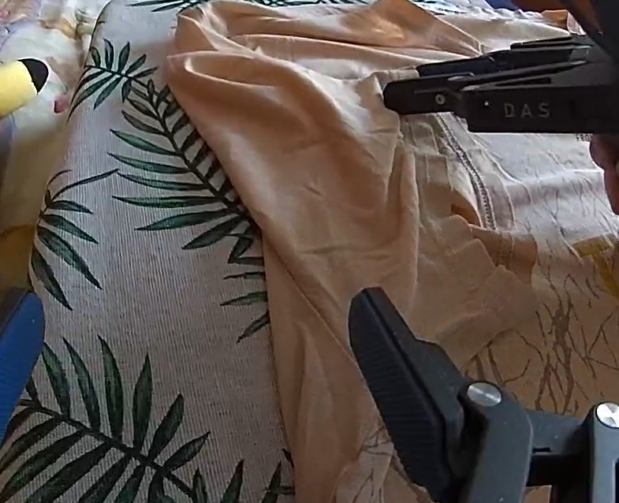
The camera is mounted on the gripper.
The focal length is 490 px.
If I drew a straight line from the palm-leaf cover @ (139, 269) to the spot at (185, 393), how long would it be?
=> I'd say 5.1 centimeters.
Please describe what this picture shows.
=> The picture shows a peach-coloured garment spread over a surface covered with a leaf-patterned cloth, with black gripper parts visible on the right.
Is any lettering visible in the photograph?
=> Yes, lettering is visible in the photograph.
Distance of the peach T-shirt @ (334, 132) from the lens?
=> It's about 22.3 centimeters away.
I'd like the distance from the camera to the palm-leaf cover @ (139, 269).
=> The camera is 16.9 centimeters from the palm-leaf cover @ (139, 269).
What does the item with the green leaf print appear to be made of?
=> It appears to be made of woven fabric.
